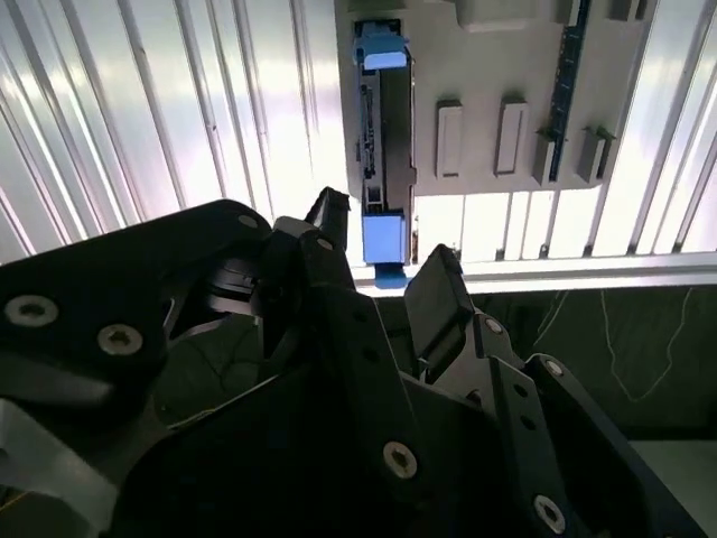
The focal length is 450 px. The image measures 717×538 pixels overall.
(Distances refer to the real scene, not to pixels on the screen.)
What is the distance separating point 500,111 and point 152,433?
32.5 cm

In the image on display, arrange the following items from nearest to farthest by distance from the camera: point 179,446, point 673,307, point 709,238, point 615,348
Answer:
point 179,446 → point 709,238 → point 673,307 → point 615,348

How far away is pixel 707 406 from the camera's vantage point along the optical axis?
173.4 centimetres

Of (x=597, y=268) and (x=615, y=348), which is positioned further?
(x=615, y=348)

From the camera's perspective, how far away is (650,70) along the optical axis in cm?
31.8

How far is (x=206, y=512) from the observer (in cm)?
5.6

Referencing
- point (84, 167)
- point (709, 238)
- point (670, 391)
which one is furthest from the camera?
point (670, 391)

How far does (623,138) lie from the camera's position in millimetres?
346

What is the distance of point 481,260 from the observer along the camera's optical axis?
0.413 m

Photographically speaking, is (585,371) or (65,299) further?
(585,371)

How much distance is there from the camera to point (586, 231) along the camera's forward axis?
0.393 metres

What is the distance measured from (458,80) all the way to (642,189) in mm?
189

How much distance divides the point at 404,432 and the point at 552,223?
0.366m

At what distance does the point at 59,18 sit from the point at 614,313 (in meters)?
1.639

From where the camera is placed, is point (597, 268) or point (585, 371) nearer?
point (597, 268)

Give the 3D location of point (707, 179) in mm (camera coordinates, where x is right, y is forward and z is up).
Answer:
(291, 364, 71)

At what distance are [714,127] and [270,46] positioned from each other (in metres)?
0.343

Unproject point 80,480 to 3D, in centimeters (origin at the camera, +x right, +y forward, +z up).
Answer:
(-3.8, 6.0, -2.9)

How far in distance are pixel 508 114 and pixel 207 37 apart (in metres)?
0.222

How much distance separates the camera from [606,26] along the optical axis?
297 millimetres

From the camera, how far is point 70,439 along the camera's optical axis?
6.0cm

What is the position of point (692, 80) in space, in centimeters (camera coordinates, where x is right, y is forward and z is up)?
(24.7, 32.2, 13.6)

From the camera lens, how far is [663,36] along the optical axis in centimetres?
30.6
